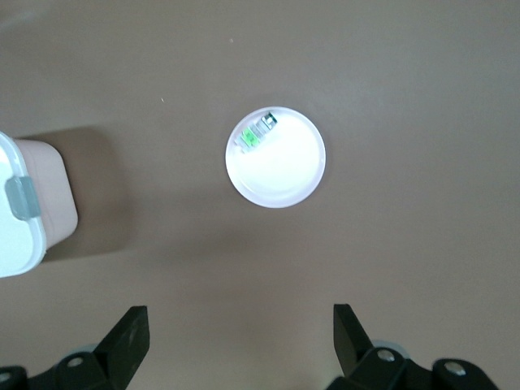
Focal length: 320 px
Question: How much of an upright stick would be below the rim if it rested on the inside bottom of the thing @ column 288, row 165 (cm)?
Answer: About 1.5 centimeters.

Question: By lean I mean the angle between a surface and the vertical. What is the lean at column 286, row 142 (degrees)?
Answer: About 89°.

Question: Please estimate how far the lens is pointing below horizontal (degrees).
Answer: About 80°.

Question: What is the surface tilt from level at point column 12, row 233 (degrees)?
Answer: About 2°.

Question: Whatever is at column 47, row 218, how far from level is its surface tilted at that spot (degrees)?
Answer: About 75°.

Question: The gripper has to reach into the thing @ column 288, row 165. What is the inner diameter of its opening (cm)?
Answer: About 17.6 centimeters.

